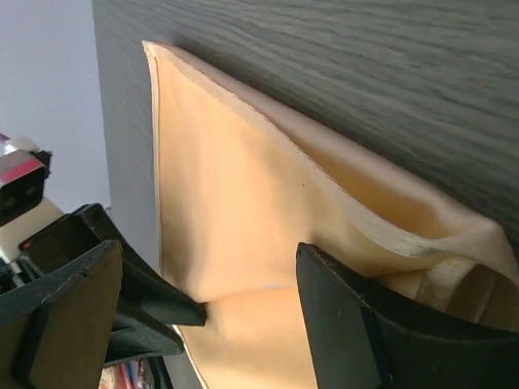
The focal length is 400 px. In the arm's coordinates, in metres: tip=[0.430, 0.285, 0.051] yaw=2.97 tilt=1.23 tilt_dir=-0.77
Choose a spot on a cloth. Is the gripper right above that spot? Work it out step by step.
Cloth: at (256, 181)
Spot straight below the gripper: (281, 237)
Offset right in the image ≈ -0.019 m
Offset up in the image ≈ 0.018 m
Image right, in the arm's axes = (cos(yaw), sin(yaw)) = (cos(2.97), sin(2.97)) = (-0.985, 0.171)
Image up, in the arm's axes = (-sin(yaw), cos(yaw)) = (-0.171, -0.985)
Move = offset right * image right + offset up * image up = -0.019 * (-0.985, 0.171) + 0.018 * (-0.171, -0.985) = (0.016, -0.021) m
New position = tip + move = (0.430, 0.285) + (0.016, -0.021) = (0.446, 0.264) m
Distance to move = sqrt(0.016^2 + (-0.021)^2) = 0.026 m
Lined up (within 0.02 m)? 0.026 >= 0.02, so no
